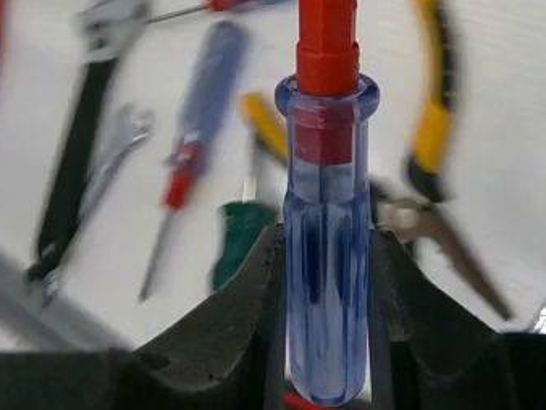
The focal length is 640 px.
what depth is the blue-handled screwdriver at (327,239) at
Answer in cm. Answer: Close to 13.4 cm.
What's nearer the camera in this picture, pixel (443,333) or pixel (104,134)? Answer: pixel (443,333)
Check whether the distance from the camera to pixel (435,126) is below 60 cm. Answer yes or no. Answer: Yes
